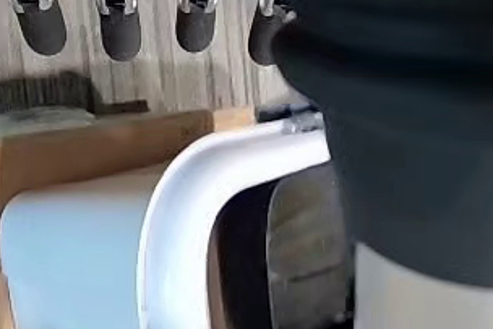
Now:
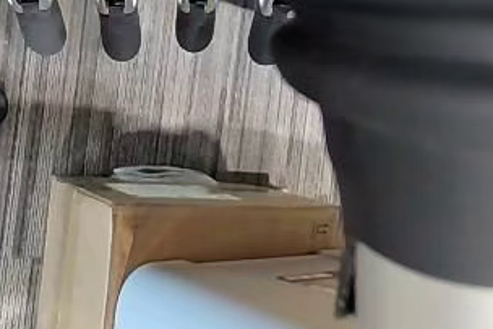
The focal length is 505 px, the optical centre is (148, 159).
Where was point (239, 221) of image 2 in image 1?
[103, 139]
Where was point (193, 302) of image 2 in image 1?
[52, 212]
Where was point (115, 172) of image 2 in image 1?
out of view
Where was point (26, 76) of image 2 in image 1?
out of view
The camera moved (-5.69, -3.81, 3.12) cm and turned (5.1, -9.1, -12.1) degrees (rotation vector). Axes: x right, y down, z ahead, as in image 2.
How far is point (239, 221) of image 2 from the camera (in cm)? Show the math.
Match in image 1: (103, 139)
Lens distortion: small
Corrected for the turn = (103, 139) rotated by (-5.1, 9.1, 12.1) degrees = (183, 183)
Shift in x = 183 - 239 = -56 px
Pixels from centre = 183 - 148 = 35 px
Depth = (focal length * move right - pixels from centre * move ahead) / shift = (505 * (-5.69) - 35 * 3.12) / (-56) = (-2873.45 - 109.2) / (-56) = -2982.65 / (-56) = 53.3 cm
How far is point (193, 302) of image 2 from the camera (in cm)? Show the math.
Match in image 1: (52, 212)
Lens distortion: small
Corrected for the turn = (52, 212) rotated by (-5.1, 9.1, 12.1) degrees = (119, 243)
Shift in x = 119 - 193 = -74 px
Pixels from centre = 119 - 148 = -29 px
Depth = (focal length * move right - pixels from centre * move ahead) / shift = (505 * (-5.69) - (-29) * 3.12) / (-74) = (-2873.45 - (-90.48)) / (-74) = -2782.97 / (-74) = 37.6 cm
